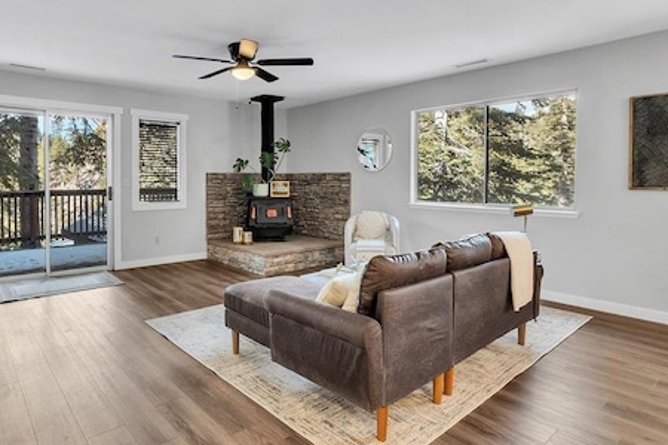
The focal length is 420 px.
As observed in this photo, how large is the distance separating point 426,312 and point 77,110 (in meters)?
5.03

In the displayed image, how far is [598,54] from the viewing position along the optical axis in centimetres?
420

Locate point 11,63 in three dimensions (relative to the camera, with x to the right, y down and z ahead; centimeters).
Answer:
(-353, -174, 400)

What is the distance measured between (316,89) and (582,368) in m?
4.40

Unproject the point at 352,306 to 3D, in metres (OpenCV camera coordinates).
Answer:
(0.08, 0.42, 2.20)

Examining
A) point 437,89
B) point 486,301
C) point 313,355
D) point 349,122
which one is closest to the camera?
point 313,355

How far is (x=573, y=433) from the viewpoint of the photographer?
7.74 ft

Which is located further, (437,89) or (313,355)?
(437,89)

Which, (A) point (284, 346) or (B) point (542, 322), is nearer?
(A) point (284, 346)

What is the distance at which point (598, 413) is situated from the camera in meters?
2.57

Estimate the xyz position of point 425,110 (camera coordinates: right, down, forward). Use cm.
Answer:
(116, -149, 556)

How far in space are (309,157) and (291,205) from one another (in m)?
0.90

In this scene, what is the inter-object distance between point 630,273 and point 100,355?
4570 millimetres

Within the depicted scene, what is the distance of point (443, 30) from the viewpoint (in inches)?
142

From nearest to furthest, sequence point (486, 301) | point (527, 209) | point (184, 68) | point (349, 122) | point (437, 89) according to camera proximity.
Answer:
point (486, 301)
point (527, 209)
point (184, 68)
point (437, 89)
point (349, 122)

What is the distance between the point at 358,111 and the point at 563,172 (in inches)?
113

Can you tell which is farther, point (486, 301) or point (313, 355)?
point (486, 301)

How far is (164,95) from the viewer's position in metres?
5.75

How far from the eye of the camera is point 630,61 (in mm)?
4049

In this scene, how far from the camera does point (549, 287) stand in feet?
15.5

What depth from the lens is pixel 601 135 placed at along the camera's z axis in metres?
4.26

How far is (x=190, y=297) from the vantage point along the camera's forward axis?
14.4 feet

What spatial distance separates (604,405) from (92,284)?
4.81 meters
